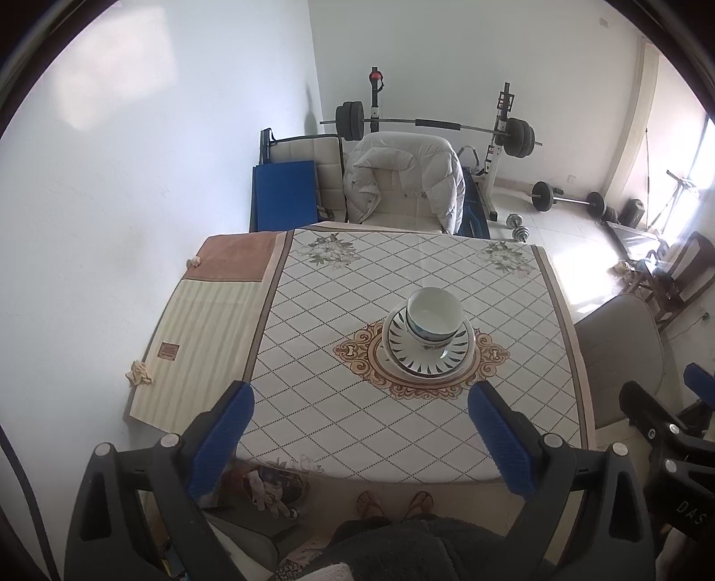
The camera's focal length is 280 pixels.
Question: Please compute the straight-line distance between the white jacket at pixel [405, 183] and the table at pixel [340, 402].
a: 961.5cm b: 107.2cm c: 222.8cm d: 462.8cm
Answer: b: 107.2cm

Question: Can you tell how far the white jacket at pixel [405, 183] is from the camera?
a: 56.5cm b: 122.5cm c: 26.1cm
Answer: b: 122.5cm

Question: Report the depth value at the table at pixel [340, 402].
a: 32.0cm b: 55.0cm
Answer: b: 55.0cm

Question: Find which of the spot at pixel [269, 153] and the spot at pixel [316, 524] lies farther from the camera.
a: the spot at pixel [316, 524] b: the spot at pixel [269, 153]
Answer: b: the spot at pixel [269, 153]

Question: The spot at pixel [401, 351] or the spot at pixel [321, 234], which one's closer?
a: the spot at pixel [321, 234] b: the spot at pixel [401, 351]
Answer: b: the spot at pixel [401, 351]

